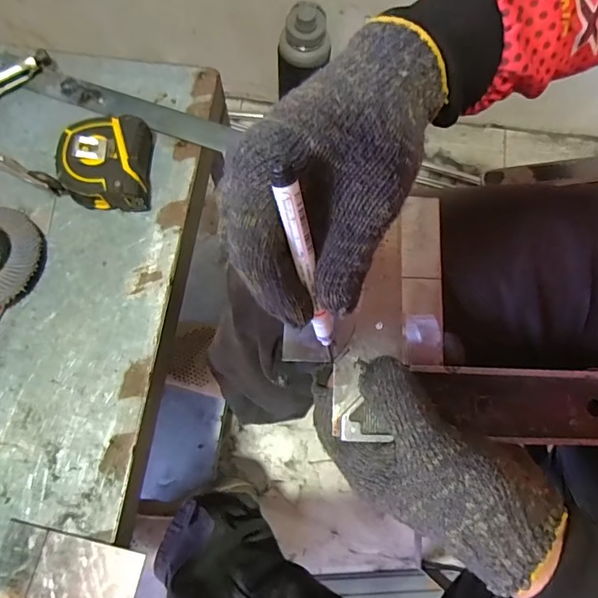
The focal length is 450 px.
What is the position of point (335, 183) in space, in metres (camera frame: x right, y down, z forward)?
(0.016, -0.052, 0.206)

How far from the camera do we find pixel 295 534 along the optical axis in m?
0.816

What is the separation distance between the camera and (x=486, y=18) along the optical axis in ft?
0.730

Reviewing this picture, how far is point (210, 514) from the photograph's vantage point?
566mm

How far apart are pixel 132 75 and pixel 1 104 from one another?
0.386ft

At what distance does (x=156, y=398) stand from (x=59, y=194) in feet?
0.618

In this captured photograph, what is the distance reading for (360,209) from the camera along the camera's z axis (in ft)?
0.683

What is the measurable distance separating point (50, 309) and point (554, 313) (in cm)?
37.6

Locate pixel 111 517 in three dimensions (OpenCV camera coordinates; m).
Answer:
(-0.133, 0.156, 0.324)

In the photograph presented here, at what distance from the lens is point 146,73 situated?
0.416 metres

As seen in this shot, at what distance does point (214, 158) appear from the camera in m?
0.400

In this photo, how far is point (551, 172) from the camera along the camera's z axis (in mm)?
358

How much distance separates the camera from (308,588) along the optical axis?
463 millimetres

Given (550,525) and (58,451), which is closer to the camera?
(550,525)

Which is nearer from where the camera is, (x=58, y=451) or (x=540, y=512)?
(x=540, y=512)

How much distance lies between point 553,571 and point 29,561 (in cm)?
32.6

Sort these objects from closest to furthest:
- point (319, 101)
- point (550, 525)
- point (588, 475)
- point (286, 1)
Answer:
point (319, 101) → point (550, 525) → point (588, 475) → point (286, 1)

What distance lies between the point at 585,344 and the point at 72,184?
15.65 inches

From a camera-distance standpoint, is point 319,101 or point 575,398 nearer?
point 319,101

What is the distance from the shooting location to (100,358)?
0.351 meters

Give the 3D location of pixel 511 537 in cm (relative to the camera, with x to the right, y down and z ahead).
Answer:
(10.4, 11.7, 22.3)

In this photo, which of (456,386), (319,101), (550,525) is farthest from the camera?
(456,386)

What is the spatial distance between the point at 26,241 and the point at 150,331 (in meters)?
0.123
